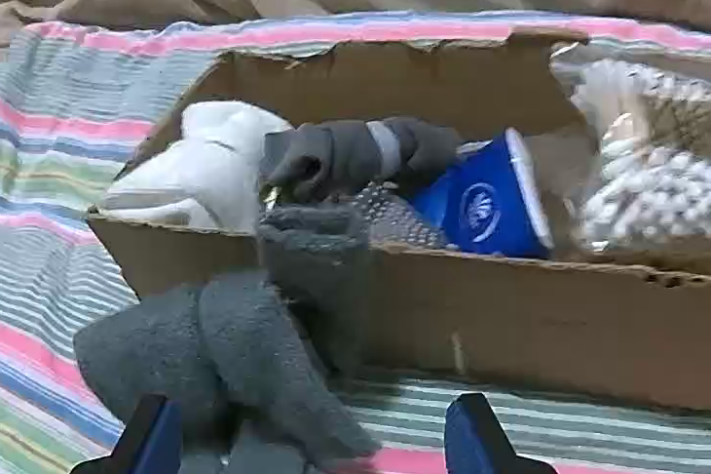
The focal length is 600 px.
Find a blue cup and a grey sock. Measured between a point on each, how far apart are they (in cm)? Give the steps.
Blue cup: at (482, 205), depth ≈ 19.7 cm
Grey sock: at (350, 155), depth ≈ 21.8 cm
Gap in the image plane ≈ 4.8 cm
Depth gap = 21.8 - 19.7 = 2.1 cm
Straight-line distance = √(gap in the image plane² + depth gap²) = √(4.8² + 2.1²) = 5.2 cm
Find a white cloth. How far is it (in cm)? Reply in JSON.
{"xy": [205, 176], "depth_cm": 22.5}
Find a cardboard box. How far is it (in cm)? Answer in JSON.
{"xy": [595, 332], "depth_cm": 15.9}
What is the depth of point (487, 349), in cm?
18.6
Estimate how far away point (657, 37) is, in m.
0.295
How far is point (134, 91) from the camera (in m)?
0.400
